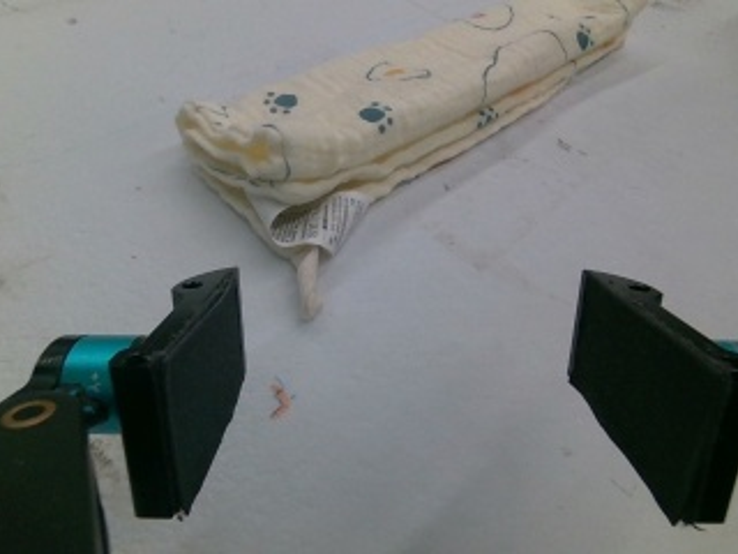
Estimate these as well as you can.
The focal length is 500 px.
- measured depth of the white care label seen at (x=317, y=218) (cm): 18.6
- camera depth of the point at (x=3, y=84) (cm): 24.1
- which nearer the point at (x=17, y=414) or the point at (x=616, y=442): point at (x=17, y=414)
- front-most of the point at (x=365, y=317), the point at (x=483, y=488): point at (x=483, y=488)
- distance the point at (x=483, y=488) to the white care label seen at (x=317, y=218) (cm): 10.6
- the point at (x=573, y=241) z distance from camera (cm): 21.0
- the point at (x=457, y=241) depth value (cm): 20.3
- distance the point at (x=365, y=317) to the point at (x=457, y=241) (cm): 5.4
